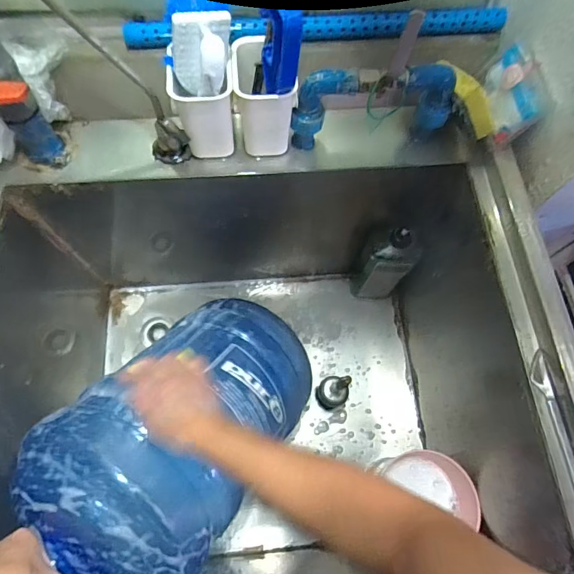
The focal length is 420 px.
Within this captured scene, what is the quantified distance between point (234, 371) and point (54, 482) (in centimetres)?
23.0

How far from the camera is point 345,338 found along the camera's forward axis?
2.826 feet

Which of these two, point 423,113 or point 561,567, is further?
point 423,113

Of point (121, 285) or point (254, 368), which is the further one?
point (121, 285)

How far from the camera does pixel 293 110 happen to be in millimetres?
508

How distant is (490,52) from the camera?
1.794ft

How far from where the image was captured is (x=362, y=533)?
347mm

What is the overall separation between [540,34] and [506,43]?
48 millimetres

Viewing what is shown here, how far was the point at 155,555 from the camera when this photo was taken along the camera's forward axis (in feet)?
1.380

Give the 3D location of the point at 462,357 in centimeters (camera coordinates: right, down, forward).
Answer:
(37.4, 15.1, 89.5)

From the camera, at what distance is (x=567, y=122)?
0.478 metres

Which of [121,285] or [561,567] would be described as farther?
[121,285]

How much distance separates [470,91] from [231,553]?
794mm

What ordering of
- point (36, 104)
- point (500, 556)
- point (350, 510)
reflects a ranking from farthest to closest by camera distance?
1. point (36, 104)
2. point (350, 510)
3. point (500, 556)

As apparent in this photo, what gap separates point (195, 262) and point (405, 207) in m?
0.462

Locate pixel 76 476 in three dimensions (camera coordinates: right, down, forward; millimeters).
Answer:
(-210, 189, 419)

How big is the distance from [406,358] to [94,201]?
2.510 ft

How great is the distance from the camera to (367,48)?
1.732 feet

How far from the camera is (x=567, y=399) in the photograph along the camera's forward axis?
0.447m

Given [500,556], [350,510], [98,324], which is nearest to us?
[500,556]

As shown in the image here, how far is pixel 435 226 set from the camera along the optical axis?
2.240 feet

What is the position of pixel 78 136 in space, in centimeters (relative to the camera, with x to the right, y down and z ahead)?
(-28.1, -20.3, 56.5)

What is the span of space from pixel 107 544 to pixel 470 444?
67.3 centimetres
